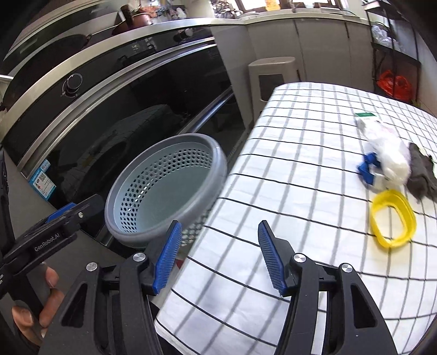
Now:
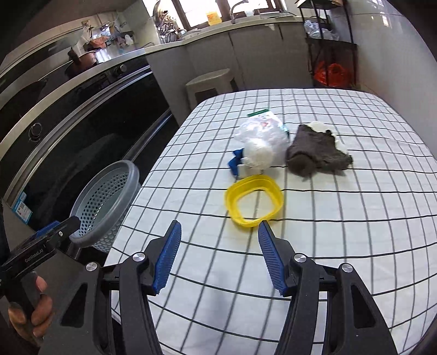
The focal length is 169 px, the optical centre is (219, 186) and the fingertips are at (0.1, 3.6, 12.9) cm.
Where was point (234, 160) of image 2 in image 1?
[365, 165]
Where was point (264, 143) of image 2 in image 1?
[403, 157]
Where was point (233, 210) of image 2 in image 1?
[376, 228]
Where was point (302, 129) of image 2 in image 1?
[414, 148]
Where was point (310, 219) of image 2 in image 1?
[425, 244]
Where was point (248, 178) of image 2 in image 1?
[386, 192]
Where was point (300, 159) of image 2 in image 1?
[421, 182]
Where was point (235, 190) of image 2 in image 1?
[376, 204]
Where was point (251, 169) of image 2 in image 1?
[388, 182]
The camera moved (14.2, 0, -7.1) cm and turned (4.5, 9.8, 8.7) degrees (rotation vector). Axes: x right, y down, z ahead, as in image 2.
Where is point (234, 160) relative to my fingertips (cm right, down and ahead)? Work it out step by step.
In image 1: (365, 165)
Lens distortion: too large to triangulate
Estimated depth ~ 27.3 cm
Right of the camera = (x - centre x) * depth / focal length = (234 - 219) * 27.3 / 169 = 2.4 cm
Down from the camera = (y - centre y) * depth / focal length = (160 - 186) * 27.3 / 169 = -4.2 cm
Offset = (right, down, depth) - fingertips = (2.4, -4.2, 27.3) - (0.1, 3.6, 12.9) = (2.3, -7.8, 14.4) cm
Between the fingers? no
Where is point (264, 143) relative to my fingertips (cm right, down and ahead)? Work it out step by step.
In image 1: (403, 157)
Lens distortion: too large to triangulate
Estimated depth ~ 22.6 cm
Right of the camera ~ 6.3 cm
Down from the camera ~ -6.1 cm
Offset = (right, down, depth) - fingertips = (6.3, -6.1, 22.6) - (0.1, 3.6, 12.9) = (6.2, -9.7, 9.7) cm
Between the fingers? no
